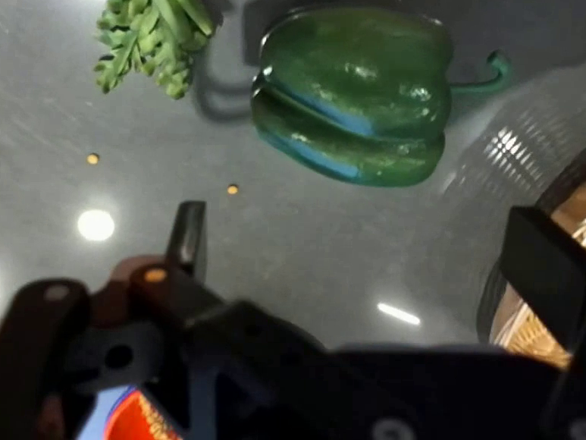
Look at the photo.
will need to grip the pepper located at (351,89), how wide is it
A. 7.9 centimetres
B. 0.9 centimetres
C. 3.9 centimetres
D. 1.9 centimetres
A
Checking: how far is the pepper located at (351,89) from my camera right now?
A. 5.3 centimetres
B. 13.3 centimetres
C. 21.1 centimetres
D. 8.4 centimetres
C
